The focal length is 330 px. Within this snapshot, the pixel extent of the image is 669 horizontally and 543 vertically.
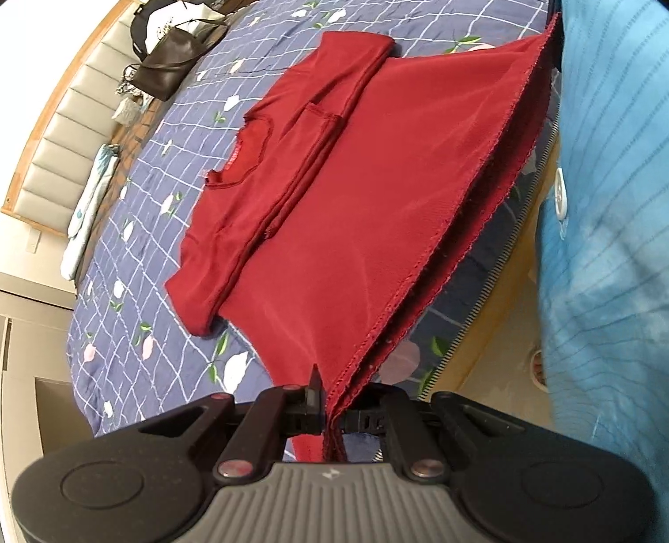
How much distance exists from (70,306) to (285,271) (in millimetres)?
2178

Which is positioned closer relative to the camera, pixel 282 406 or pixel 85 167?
pixel 282 406

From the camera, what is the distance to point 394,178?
0.298 meters

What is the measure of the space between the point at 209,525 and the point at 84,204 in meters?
1.675

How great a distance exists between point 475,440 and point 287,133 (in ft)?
1.458

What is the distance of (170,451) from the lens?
0.058 metres

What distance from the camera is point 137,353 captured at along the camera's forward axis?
53.8 cm

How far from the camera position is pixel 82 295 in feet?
2.685

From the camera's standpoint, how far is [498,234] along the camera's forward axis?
0.293 m

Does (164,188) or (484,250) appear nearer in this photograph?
(484,250)

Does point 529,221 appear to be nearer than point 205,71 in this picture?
Yes

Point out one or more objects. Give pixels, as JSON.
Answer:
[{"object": "headboard", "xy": [65, 121]}]

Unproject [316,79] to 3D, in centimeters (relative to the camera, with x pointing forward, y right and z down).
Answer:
(43.0, -2.6, -29.0)

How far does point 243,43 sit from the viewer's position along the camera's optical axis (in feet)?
2.314

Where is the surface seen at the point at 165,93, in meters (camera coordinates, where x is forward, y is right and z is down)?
(1.031, -0.660, -0.719)

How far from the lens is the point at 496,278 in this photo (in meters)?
0.306

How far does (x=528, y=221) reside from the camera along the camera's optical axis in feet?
0.976

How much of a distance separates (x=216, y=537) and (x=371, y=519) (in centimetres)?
2.6
